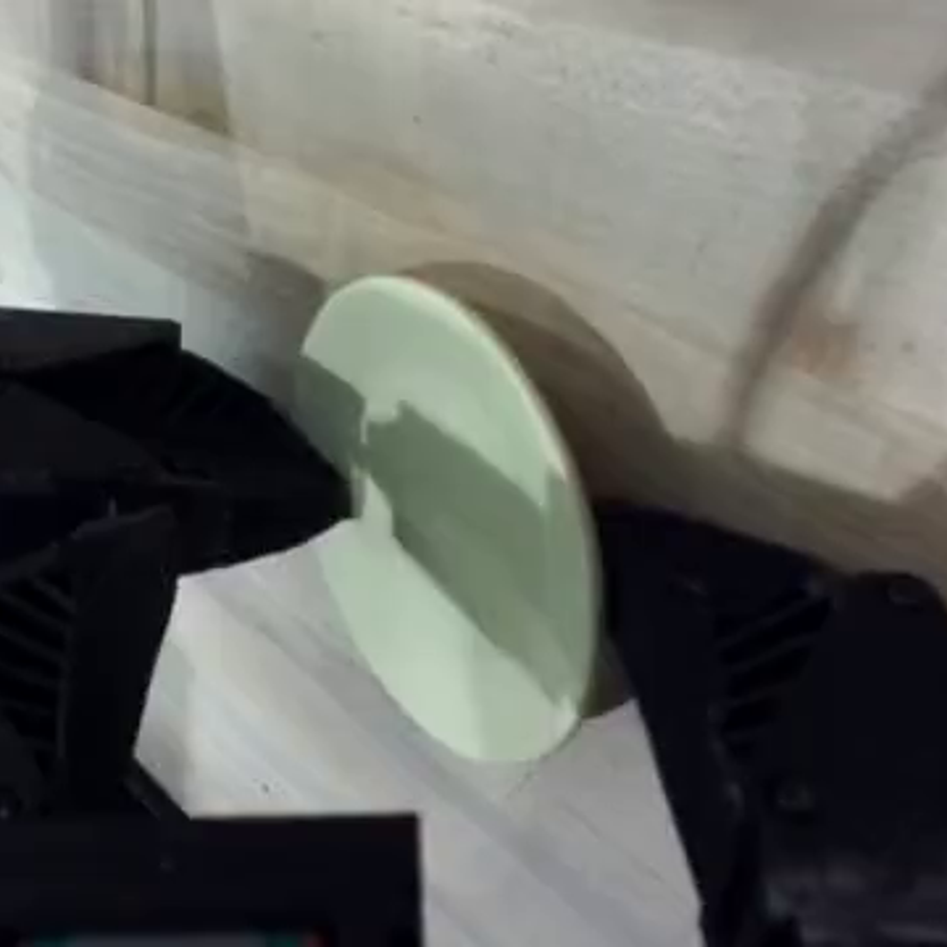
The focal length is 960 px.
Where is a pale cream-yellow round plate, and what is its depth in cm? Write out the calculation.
Position in the image: (461, 561)
Edge pixels: (390, 278), (510, 758)
Apparent size = √((510 - 390)² + (758 - 278)²) = 495 px
Actual size ≈ 10.9 cm
Depth = focal length · actual size / apparent size = 960 · 10.9 / 495 = 21.1 cm
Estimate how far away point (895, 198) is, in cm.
14.7
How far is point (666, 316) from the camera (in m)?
0.181
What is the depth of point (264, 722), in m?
0.342
